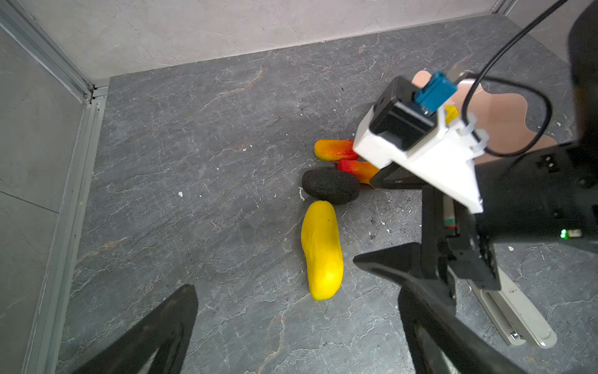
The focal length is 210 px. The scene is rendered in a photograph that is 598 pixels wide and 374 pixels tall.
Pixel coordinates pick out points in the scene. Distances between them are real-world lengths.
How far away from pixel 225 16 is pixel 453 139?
0.53 m

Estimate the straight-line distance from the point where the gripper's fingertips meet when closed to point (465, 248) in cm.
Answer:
12.3

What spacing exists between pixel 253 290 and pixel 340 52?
0.54 metres

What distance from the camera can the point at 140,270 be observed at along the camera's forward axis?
304 millimetres

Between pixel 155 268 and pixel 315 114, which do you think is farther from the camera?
pixel 315 114

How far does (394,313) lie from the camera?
11.16 inches

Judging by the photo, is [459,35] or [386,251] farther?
[459,35]

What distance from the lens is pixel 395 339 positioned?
27.1 centimetres

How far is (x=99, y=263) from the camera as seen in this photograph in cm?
30.7

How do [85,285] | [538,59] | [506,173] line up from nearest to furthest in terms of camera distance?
[506,173] < [85,285] < [538,59]

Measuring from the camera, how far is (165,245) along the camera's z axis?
319mm

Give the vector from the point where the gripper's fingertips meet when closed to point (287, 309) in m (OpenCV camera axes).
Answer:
(-0.015, 0.112, 0.189)

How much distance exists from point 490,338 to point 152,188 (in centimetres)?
54.1

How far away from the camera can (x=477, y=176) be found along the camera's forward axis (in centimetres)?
14.9

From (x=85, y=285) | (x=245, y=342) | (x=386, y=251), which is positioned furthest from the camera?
(x=85, y=285)

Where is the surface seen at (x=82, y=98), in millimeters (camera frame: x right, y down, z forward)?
(-480, -169, 462)

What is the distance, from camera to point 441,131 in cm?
12.6

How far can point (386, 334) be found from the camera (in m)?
0.27

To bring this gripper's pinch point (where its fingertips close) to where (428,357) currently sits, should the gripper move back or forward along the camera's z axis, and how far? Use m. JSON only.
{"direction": "back", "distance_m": 0.021}

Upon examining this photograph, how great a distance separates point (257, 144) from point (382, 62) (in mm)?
379

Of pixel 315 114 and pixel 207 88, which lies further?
pixel 207 88

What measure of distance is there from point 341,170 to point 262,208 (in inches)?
5.69

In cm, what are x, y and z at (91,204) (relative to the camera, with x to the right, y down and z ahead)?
(-34.6, 3.7, 34.9)

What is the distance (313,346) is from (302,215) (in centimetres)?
16.3

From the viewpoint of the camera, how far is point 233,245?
1.046 ft

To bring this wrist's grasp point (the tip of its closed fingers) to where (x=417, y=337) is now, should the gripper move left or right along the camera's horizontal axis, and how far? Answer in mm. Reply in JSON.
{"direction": "right", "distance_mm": 46}

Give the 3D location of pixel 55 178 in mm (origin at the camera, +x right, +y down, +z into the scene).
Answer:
(-433, -4, 372)
